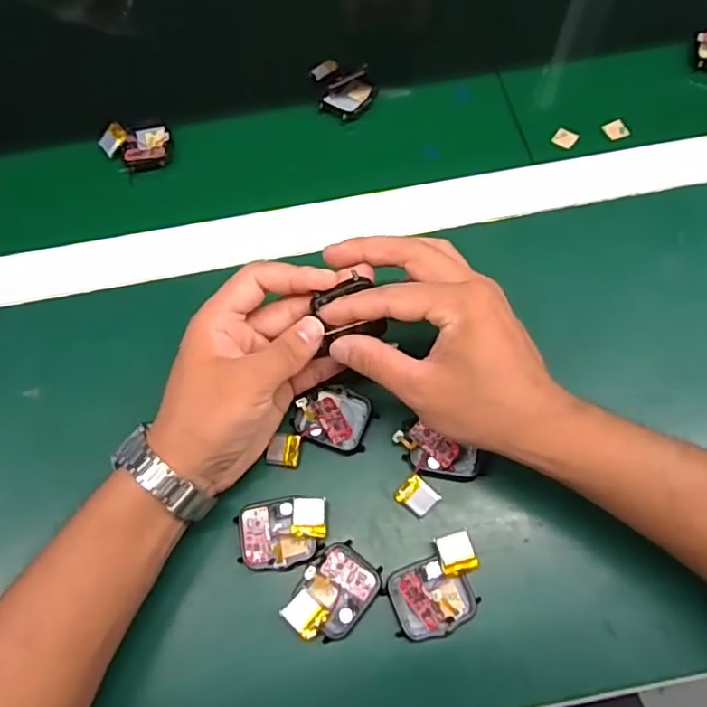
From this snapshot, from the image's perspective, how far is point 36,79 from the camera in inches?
46.18

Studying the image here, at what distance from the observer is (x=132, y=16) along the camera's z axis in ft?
2.61

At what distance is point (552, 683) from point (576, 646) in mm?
23

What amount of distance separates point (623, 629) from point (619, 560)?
0.118ft

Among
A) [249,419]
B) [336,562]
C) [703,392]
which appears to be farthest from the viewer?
[703,392]

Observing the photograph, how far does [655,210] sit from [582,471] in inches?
8.84

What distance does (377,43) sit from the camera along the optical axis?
3.380 ft

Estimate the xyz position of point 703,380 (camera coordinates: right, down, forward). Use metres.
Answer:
(0.222, 0.017, 0.373)

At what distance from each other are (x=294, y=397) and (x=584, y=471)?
16.6 cm

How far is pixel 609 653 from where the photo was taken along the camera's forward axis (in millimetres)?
318

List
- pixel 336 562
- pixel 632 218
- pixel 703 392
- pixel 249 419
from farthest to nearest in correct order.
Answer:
pixel 632 218 > pixel 703 392 > pixel 336 562 > pixel 249 419

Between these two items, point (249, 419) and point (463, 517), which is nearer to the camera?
point (249, 419)

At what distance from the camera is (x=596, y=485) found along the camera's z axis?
0.29 metres

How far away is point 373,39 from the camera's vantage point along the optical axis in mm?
1022

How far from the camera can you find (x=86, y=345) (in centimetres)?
39.5

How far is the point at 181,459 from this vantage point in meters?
0.29

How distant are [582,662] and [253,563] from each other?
0.19 meters

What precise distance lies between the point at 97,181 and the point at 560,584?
420 mm

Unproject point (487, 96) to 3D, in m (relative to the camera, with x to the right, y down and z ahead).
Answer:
(0.107, -0.205, 0.470)

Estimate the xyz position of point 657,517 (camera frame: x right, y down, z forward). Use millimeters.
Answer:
(149, 80, 288)

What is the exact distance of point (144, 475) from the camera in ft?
0.96

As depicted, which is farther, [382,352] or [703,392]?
[703,392]

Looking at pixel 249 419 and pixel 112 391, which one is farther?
pixel 112 391
